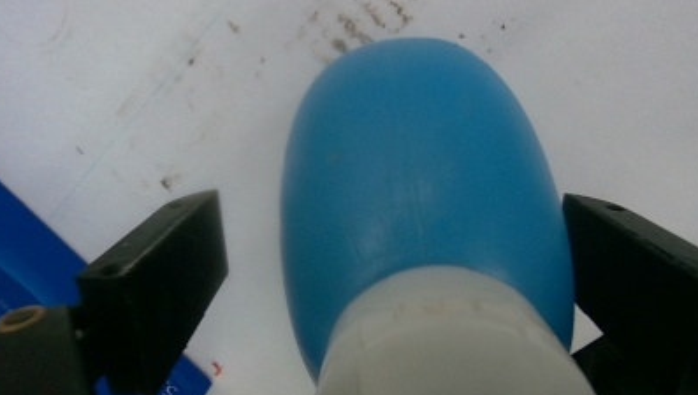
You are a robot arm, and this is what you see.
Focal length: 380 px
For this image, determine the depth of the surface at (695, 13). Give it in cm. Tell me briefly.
The camera sees the surface at (695, 13) at a depth of 18.8 centimetres.
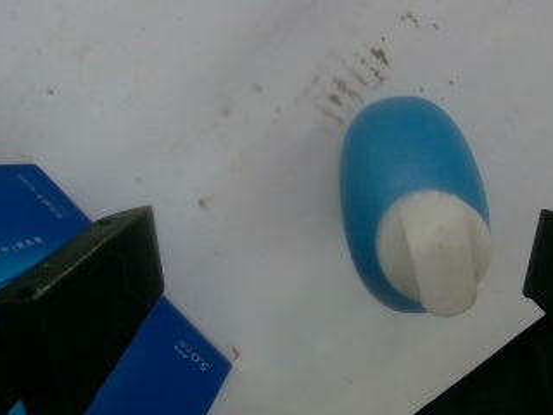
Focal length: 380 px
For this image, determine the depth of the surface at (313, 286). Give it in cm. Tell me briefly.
The camera sees the surface at (313, 286) at a depth of 31.0 centimetres.
